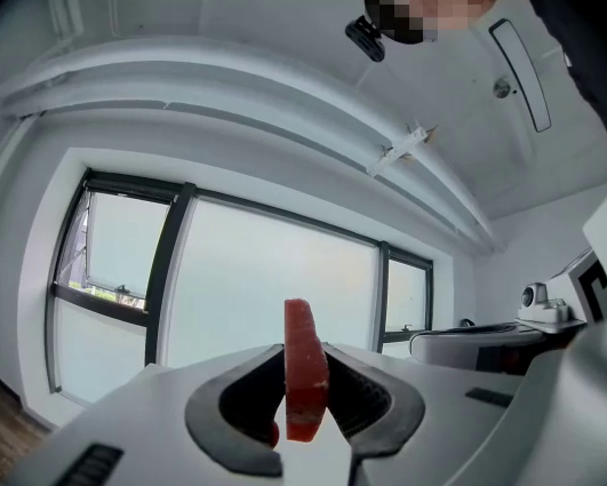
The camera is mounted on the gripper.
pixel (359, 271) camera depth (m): 1.5
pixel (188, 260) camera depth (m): 1.0
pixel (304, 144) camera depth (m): 1.0
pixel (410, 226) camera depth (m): 1.4
